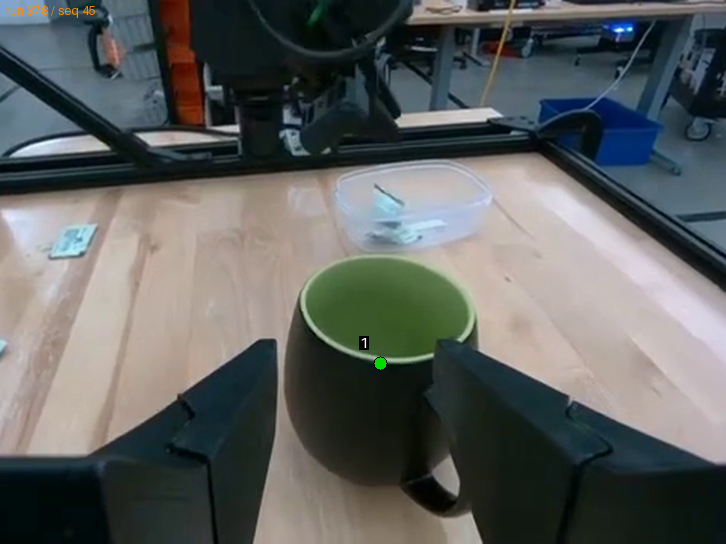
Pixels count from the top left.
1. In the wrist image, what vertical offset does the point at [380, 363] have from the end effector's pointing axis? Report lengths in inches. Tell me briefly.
Approximately 2.1 inches down.
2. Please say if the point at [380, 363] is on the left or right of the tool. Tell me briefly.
Hmm, right.
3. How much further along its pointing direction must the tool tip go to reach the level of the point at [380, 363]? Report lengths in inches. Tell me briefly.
Approximately 3.4 inches.
